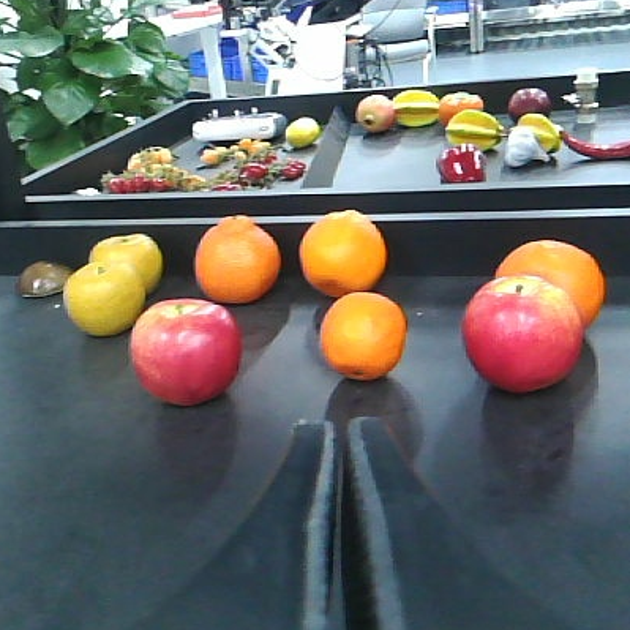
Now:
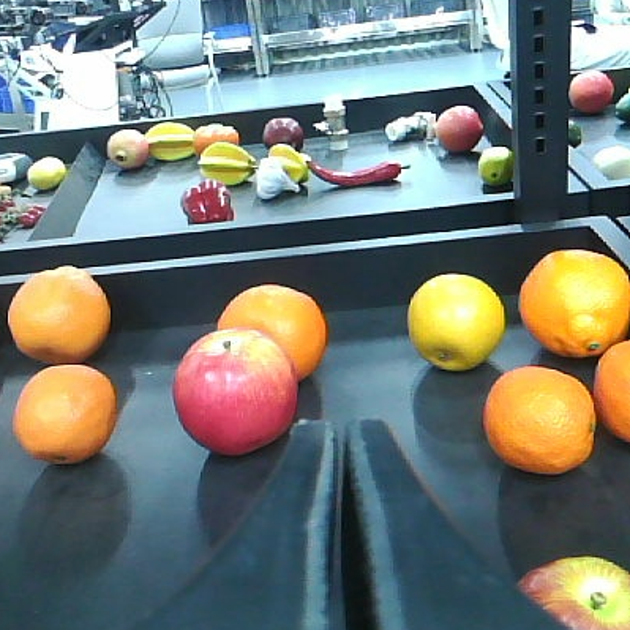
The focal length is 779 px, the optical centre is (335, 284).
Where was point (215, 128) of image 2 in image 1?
[461, 96]
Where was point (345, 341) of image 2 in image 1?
[612, 305]
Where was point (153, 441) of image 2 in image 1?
[434, 371]
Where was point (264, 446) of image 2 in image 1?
[545, 387]
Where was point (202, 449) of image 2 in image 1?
[484, 383]
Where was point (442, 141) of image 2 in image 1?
out of view
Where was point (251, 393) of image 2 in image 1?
[544, 335]
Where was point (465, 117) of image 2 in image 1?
out of view
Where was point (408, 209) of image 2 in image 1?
out of view
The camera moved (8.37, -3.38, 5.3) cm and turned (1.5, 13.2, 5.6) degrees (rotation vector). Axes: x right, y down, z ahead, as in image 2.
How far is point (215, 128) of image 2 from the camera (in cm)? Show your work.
Same point in image 1: (461, 96)
Lens distortion: small
With the camera's turn undone = (461, 96) rotated by (-1.5, -13.2, -5.6) degrees = (263, 116)
Disparity in x = 263 - 215 = 48 px
Pixels from centre = 263 - 335 = -72 px
Depth = (focal length * move right - pixels from centre * move ahead) / disparity = (779 * 8.37 - (-72) * 5.3) / 48 = (6520.23 - (-381.6)) / 48 = 6901.83 / 48 = 143.8 cm
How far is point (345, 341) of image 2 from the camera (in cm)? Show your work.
Same point in image 1: (612, 305)
Lens distortion: small
With the camera's turn undone = (612, 305) rotated by (-1.5, -13.2, -5.6) degrees = (424, 307)
Disparity in x = 424 - 345 = 79 px
Pixels from centre = 424 - 335 = 89 px
Depth = (focal length * move right - pixels from centre * move ahead) / disparity = (779 * 8.37 - 89 * 5.3) / 79 = (6520.23 - 471.7) / 79 = 6048.53 / 79 = 76.6 cm
